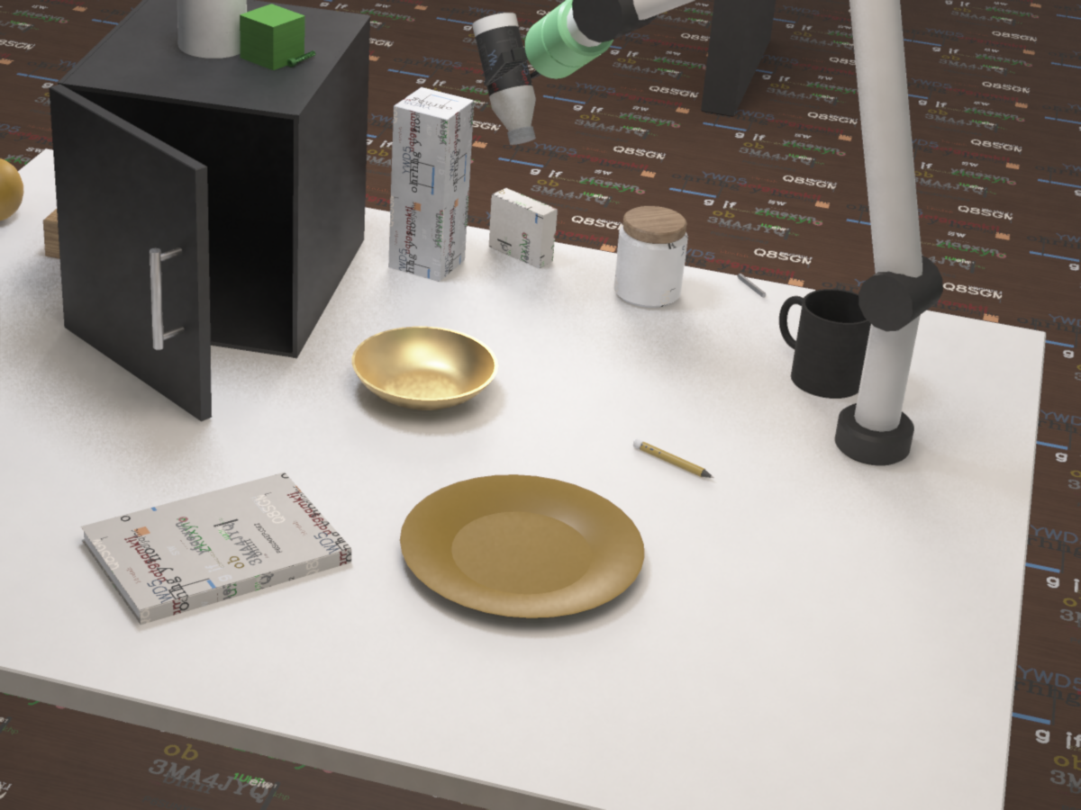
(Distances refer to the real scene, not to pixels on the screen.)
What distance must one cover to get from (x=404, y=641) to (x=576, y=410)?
17.64 inches

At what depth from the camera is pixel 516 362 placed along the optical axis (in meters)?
2.216

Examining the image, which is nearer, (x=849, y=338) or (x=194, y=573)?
(x=194, y=573)

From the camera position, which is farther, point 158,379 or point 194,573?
point 158,379

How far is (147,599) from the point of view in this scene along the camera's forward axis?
1.771 m

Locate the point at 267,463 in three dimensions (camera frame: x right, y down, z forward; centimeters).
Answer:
(-27.9, 6.0, 200.4)

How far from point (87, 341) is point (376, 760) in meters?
0.747

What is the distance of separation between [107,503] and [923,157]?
309.8 cm

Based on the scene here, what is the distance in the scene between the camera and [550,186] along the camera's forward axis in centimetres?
434.6

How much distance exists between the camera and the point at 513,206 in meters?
2.404

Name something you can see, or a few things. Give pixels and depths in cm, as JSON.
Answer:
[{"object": "pen", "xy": [671, 458], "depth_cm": 205.2}, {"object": "cube", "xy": [271, 36], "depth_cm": 211.6}]

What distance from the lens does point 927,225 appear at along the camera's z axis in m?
4.313

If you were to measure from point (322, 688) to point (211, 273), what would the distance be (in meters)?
0.773

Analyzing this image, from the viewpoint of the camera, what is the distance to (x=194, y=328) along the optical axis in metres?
2.006

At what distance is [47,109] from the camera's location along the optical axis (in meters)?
4.510

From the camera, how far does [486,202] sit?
4252 mm

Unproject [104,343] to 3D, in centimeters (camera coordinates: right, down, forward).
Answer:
(-47.9, -6.8, 215.0)

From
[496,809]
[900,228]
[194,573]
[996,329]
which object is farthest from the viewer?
[996,329]
